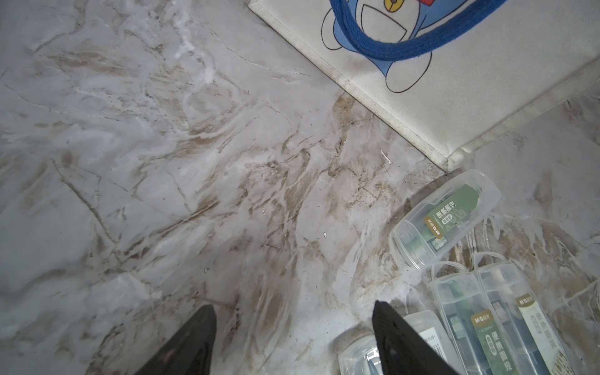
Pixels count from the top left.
**Question:** Tell me the distance from the viewpoint to the surface at (234, 280). Report lengths in millimeters.
**Answer:** ~167 millimeters.

**Question:** What is the distance between the camera and the surface at (210, 195) in millimeters?
**Answer:** ~187 millimeters.

**Question:** what depth is the surface at (106, 36) at
Report lengths in millimeters.
**Answer:** ~227 millimeters.

**Question:** What is the Euclidean distance between the surface at (210, 195) and the surface at (106, 36) in millimeters?
**Answer:** ~210 millimeters.

**Question:** I want to know how far the surface at (185, 78) is from the camera. Report lengths in millimeters.
**Answer:** ~224 millimeters.

**Question:** How far does the camera sit from the surface at (142, 360) in millimeters?
**Answer:** ~142 millimeters.

**Question:** Give the depth of the surface at (207, 316) relative to the camera. Report lengths in millimeters.
**Answer:** ~87 millimeters.

**Question:** Estimate, in the real 3D scene, the distance from the surface at (429, 77) to the surface at (142, 360). Report lengths in millimeters.
**Answer:** ~313 millimeters.

